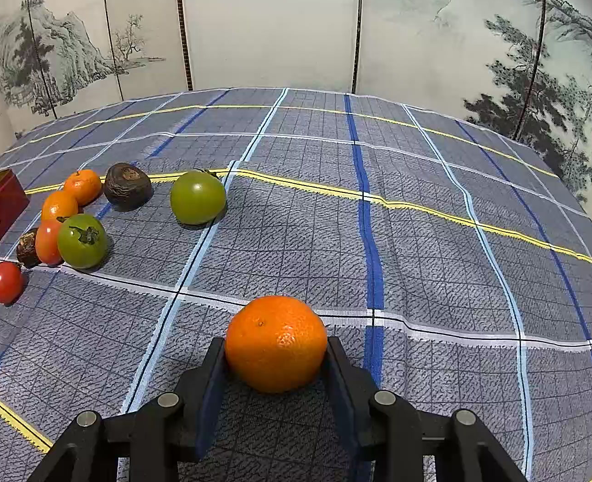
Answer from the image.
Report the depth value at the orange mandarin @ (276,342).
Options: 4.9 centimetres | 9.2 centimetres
9.2 centimetres
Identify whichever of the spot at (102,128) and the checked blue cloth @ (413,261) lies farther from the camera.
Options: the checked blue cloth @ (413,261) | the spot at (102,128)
the spot at (102,128)
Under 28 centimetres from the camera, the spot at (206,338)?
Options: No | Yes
Yes
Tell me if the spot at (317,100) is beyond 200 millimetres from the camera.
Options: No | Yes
Yes
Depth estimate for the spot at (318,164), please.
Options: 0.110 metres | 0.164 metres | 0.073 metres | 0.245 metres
0.245 metres
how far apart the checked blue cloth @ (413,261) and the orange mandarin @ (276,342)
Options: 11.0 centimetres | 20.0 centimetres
11.0 centimetres
